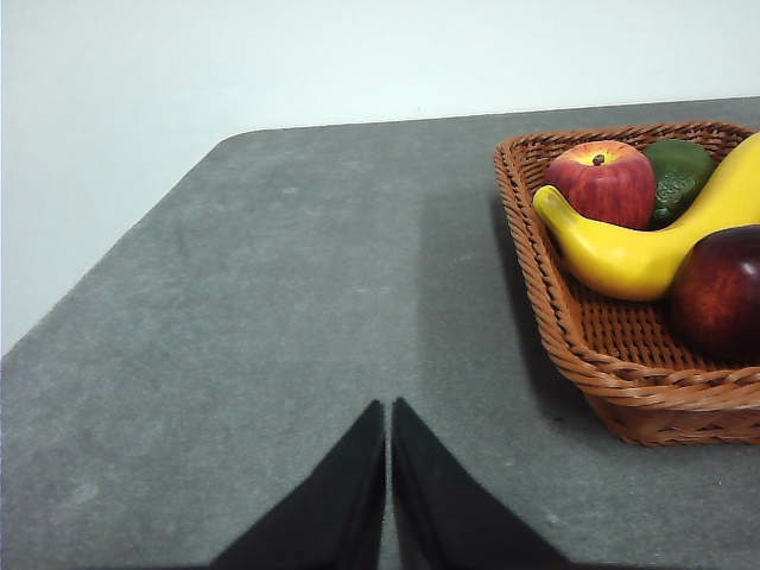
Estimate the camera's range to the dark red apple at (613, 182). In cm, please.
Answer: 32.3
